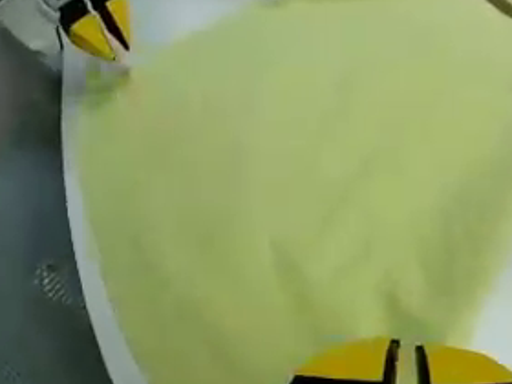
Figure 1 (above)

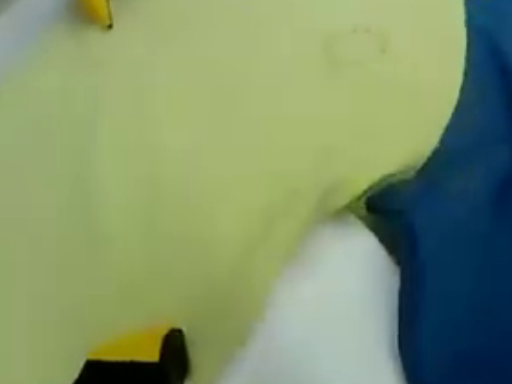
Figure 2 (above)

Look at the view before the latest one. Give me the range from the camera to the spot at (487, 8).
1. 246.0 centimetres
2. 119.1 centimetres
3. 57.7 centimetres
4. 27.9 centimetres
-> 4.
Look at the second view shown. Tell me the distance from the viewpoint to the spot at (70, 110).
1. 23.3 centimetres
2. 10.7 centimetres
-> 1.
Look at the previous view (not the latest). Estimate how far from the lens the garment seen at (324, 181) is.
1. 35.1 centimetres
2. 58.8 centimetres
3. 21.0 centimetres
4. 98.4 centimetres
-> 3.
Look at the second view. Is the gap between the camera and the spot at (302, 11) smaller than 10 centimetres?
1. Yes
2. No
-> 2.
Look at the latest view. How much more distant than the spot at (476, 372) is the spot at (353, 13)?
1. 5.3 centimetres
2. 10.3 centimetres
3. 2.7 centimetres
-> 2.
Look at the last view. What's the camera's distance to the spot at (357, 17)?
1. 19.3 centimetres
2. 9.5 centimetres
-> 1.
